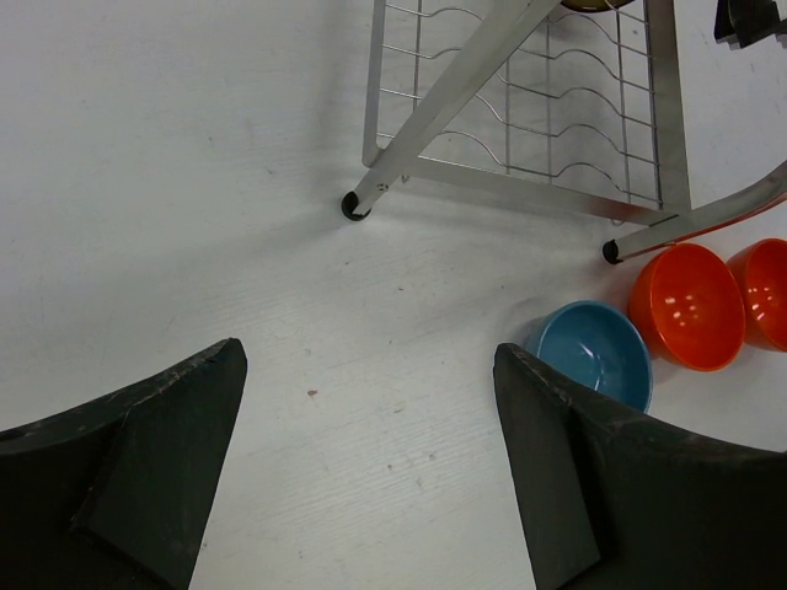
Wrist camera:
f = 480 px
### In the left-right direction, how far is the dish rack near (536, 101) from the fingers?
right by 150mm

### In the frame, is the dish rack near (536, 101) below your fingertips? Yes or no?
no

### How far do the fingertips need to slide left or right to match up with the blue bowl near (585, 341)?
right by 181mm

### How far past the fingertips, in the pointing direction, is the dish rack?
approximately 363mm

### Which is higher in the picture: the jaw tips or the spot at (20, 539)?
the jaw tips

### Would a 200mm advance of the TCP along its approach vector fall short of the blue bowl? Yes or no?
no

